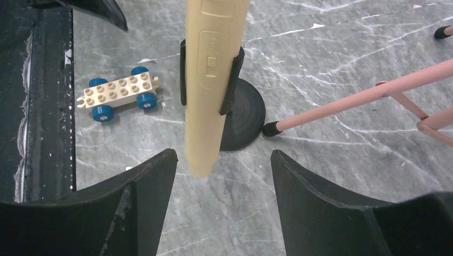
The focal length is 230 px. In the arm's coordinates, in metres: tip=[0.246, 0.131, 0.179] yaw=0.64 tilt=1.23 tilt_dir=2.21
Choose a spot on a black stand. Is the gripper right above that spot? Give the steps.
Black stand: pixel (242, 106)
Spot straight below the gripper: (226, 185)
Error right in the image ≈ 0.024 m
Error up in the image ≈ 0.111 m
Image right, in the arm's axes = (cos(yaw), sin(yaw)) = (cos(0.64), sin(0.64)) = (0.802, 0.597)
Image up, in the arm's axes = (-sin(yaw), cos(yaw)) = (-0.597, 0.802)
Move = error right × image right + error up × image up = 0.024 × (0.802, 0.597) + 0.111 × (-0.597, 0.802) = (-0.047, 0.103) m
New position = tip + move = (0.246, 0.131) + (-0.047, 0.103) = (0.199, 0.234) m
Length of the move = √((-0.047)² + 0.103²) = 0.113 m
Lined up (within 0.02 m)? 0.113 ≥ 0.02, so no
